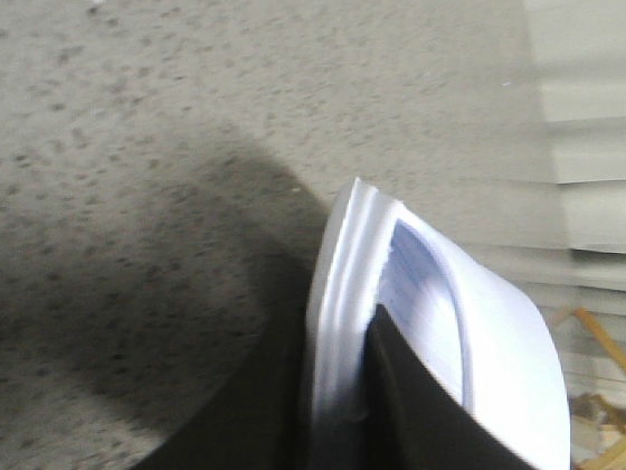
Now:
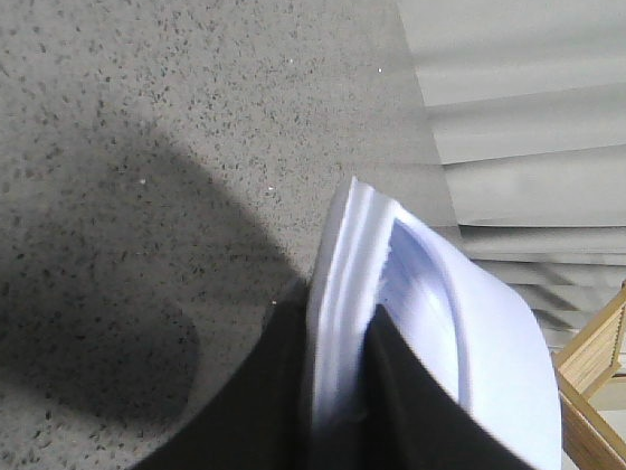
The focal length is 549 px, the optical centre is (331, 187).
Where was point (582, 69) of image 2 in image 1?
out of view
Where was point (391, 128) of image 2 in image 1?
[512, 143]
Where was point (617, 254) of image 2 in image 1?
out of view
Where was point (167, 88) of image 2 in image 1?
[319, 102]
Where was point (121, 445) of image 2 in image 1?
hidden
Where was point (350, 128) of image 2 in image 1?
[474, 142]
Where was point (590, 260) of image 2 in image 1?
out of view
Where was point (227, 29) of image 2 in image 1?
[373, 44]
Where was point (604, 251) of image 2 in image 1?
out of view
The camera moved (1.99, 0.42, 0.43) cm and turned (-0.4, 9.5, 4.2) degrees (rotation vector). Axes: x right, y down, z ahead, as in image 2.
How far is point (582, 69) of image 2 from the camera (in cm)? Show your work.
In image 1: out of view, so can't triangulate
Estimated depth ≈ 59.4 cm
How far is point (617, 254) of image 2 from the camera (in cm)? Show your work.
In image 1: out of view, so can't triangulate
Estimated depth ≈ 99.1 cm
